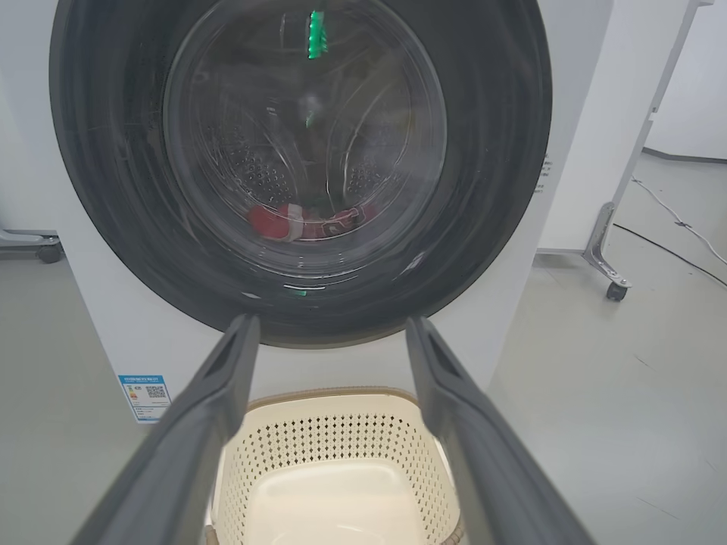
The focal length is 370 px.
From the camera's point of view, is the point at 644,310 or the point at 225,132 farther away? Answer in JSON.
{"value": "point at 644,310"}
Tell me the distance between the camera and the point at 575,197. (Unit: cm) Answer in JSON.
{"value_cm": 108.0}
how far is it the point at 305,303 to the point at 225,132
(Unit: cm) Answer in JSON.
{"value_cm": 21.7}
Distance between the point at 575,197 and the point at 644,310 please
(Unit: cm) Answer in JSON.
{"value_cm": 35.8}
